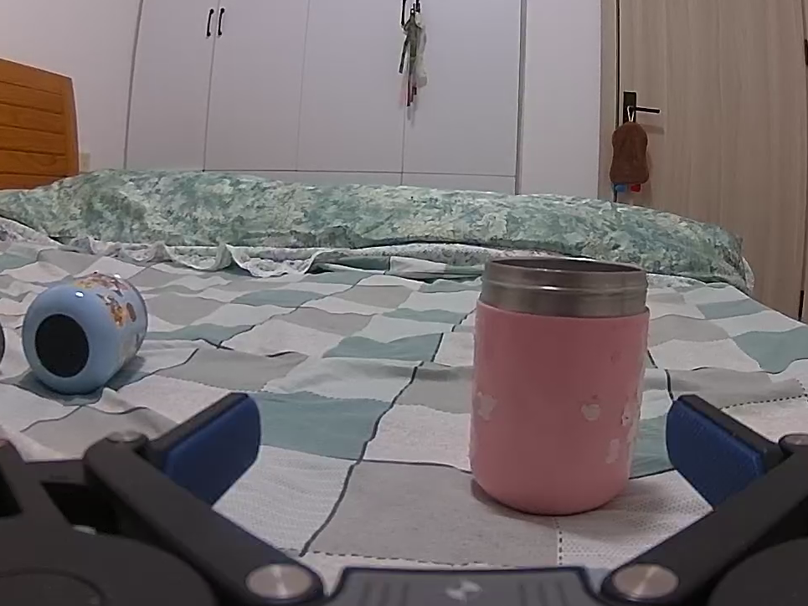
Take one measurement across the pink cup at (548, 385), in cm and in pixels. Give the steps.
Actual size ≈ 7.9 cm
Edge pixels: (472, 382), (642, 390)
Size in pixels = √((642 − 472)² + (390 − 382)²) = 170 px
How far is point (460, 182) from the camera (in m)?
2.390
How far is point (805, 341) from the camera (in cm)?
55.8
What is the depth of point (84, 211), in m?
1.305
